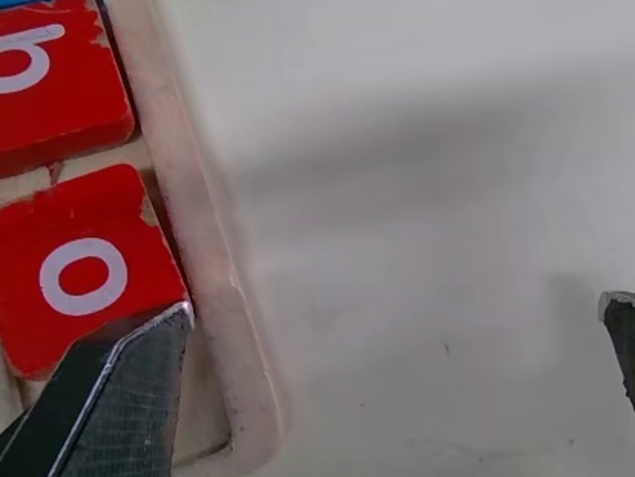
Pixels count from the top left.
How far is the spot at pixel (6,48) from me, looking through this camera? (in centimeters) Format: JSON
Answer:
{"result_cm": 11.8}
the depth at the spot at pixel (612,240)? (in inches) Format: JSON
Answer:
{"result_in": 5.0}
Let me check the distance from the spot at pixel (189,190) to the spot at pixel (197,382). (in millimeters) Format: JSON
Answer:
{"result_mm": 36}
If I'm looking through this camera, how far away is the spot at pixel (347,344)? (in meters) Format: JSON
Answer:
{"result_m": 0.114}
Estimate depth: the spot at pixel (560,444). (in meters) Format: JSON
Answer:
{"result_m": 0.110}
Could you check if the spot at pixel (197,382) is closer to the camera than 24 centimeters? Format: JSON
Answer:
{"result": true}
